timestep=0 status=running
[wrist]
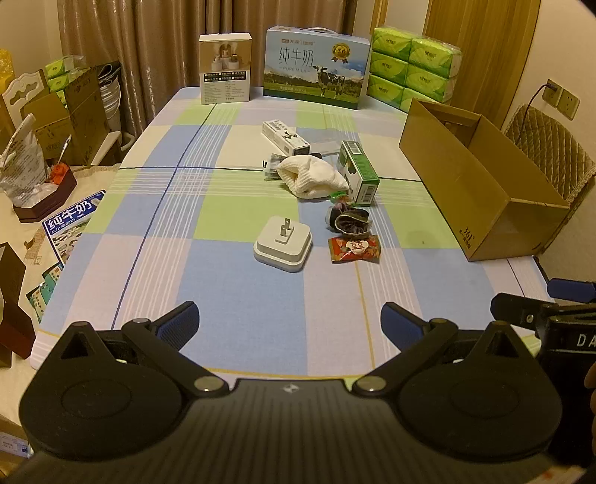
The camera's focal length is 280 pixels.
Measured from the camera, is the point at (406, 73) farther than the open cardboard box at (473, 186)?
yes
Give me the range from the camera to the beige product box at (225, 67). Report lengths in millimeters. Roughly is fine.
Looks like 599 mm.
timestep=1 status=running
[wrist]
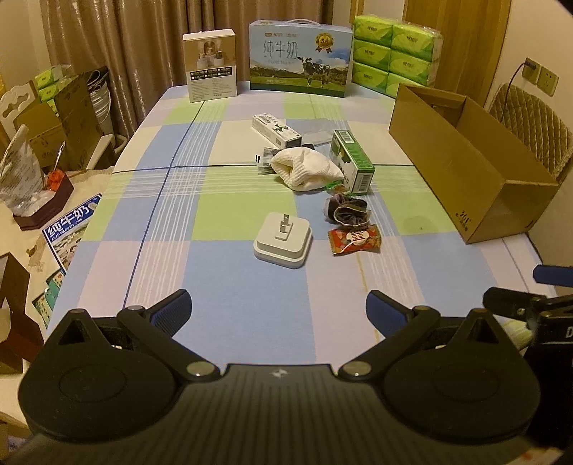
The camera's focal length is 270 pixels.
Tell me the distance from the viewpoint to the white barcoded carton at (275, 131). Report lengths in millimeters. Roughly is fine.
Close to 492 mm.
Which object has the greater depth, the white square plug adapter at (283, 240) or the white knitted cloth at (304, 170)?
the white knitted cloth
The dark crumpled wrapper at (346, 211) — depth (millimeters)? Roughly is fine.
Somewhere near 339 mm.
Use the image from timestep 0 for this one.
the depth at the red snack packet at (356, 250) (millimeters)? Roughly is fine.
It's roughly 352 mm from the lens.
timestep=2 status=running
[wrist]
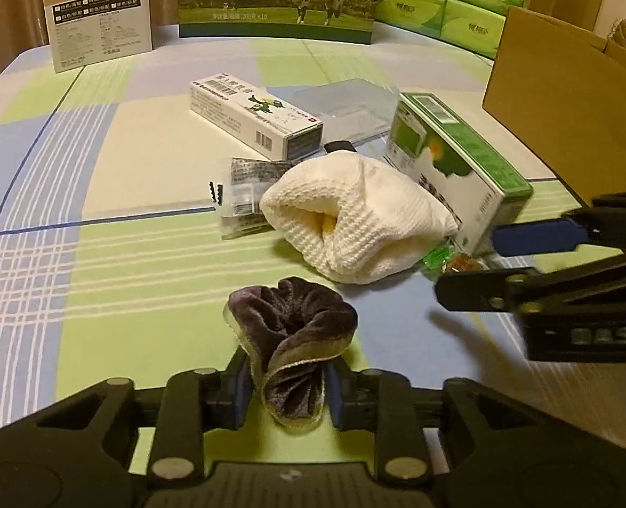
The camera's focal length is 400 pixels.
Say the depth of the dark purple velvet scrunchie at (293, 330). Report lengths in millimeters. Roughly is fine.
The dark purple velvet scrunchie at (293, 330) sits about 146 mm away.
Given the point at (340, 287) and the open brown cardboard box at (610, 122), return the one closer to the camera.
I'd say the point at (340, 287).
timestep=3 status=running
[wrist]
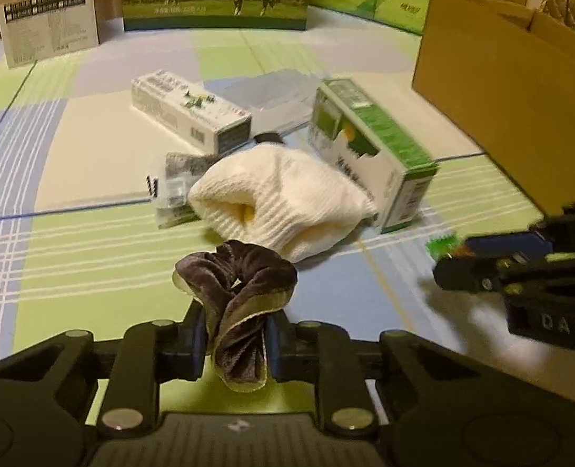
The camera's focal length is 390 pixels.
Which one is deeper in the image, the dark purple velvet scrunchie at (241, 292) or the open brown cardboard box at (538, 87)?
I'd go with the open brown cardboard box.
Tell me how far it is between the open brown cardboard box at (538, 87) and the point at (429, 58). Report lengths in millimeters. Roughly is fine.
Roughly 149 mm in a straight line.
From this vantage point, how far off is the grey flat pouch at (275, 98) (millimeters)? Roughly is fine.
Around 373 mm.
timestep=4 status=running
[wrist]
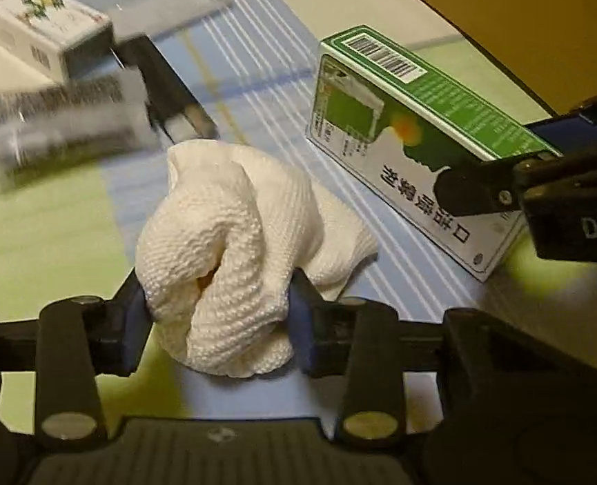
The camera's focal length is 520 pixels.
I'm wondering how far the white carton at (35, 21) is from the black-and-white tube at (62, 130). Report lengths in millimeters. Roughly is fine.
Somewhere around 85 mm.
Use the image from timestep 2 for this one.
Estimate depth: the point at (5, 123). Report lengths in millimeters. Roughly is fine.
That's 301 mm.
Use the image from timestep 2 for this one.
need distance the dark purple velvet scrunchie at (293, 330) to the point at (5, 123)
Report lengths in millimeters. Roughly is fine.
Roughly 379 mm in a straight line.
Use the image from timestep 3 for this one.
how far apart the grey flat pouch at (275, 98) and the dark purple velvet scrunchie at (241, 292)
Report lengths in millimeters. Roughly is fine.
approx 284 mm
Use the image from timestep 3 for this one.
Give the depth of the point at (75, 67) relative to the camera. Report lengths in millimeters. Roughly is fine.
Its depth is about 395 mm.
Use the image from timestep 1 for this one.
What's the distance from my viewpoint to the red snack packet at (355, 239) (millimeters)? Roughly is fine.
334 mm, roughly.
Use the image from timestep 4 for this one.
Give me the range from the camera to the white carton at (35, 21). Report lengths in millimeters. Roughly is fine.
The white carton at (35, 21) sits about 239 mm away.
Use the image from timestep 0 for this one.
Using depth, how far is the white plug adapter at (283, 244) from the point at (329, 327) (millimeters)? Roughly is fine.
~111 mm
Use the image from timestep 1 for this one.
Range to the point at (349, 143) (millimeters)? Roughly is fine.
The depth is 417 mm.
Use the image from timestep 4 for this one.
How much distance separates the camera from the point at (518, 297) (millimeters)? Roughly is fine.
About 213 mm from the camera.
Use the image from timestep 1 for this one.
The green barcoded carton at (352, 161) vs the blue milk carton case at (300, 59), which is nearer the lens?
It's the green barcoded carton.
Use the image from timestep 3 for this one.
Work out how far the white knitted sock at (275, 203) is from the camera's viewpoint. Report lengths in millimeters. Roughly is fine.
About 204 mm.
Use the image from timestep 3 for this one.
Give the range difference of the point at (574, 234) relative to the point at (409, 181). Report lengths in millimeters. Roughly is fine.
Looks like -70 mm.
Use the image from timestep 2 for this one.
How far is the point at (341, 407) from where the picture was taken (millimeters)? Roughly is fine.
Depth: 102 mm.
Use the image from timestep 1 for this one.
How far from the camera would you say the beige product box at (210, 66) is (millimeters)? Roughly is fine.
Depth: 579 mm.
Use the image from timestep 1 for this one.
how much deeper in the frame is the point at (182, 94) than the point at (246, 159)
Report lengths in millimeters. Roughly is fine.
213 mm behind.
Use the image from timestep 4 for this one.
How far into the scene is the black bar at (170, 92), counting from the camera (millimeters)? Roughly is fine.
Somewhere near 248 mm.
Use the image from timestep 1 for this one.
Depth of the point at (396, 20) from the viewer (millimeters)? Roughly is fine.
565 mm or so.
